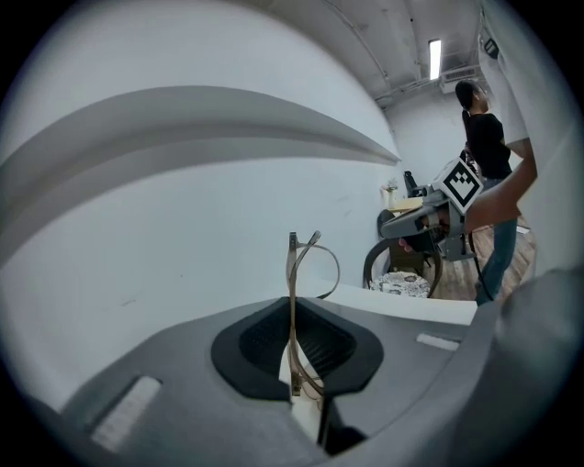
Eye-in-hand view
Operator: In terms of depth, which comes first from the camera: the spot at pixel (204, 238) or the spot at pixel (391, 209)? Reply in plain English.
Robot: The spot at pixel (204, 238), I think.
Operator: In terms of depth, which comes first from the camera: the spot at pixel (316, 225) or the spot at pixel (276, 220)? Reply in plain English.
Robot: The spot at pixel (276, 220), I think.
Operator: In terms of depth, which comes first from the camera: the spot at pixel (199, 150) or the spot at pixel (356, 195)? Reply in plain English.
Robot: The spot at pixel (199, 150), I think.
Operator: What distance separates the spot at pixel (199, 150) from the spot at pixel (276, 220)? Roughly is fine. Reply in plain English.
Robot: Somewhere around 14 inches.
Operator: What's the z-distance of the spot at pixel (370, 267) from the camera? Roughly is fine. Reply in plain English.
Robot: 40 inches.
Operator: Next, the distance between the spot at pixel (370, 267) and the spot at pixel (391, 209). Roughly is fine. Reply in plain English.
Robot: Roughly 36 inches.
